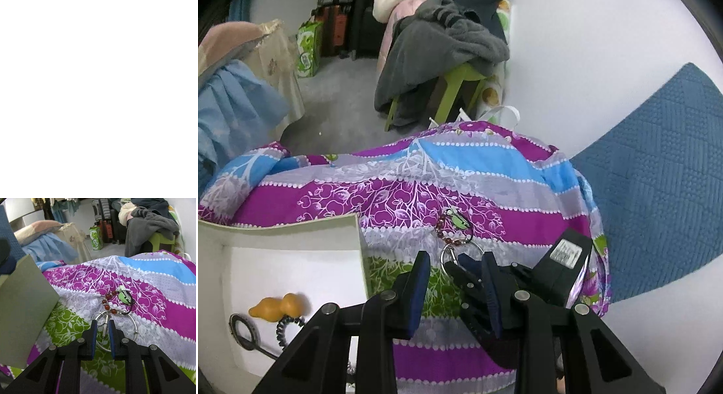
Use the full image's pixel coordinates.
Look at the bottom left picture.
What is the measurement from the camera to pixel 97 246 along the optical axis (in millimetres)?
1242

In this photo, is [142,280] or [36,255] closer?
[142,280]

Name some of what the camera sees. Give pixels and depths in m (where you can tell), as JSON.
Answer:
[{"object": "patterned bedspread", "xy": [170, 312], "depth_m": 0.117}, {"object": "red bead bracelet", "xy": [108, 301]}, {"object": "key ring", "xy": [102, 318]}]

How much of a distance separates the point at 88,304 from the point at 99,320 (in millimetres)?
33

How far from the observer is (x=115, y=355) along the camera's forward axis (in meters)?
0.063

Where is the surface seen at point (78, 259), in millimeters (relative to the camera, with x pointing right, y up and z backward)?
(-166, 311, -740)

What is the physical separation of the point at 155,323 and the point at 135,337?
3.7cm

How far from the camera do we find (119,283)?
17.2cm

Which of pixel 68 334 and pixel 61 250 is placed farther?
pixel 61 250

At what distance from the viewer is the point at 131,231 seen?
0.485m

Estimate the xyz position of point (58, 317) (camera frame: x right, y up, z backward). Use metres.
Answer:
(-0.066, -0.036, -0.142)

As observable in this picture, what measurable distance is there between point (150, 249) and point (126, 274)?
0.471 meters

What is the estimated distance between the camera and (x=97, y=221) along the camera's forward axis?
1137 millimetres

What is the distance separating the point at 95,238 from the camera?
1.141 m

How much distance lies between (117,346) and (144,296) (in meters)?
0.106

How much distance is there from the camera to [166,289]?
5.68 inches

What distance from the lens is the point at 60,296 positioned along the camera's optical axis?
0.594 feet

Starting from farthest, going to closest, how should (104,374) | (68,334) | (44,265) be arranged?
(44,265) > (68,334) > (104,374)
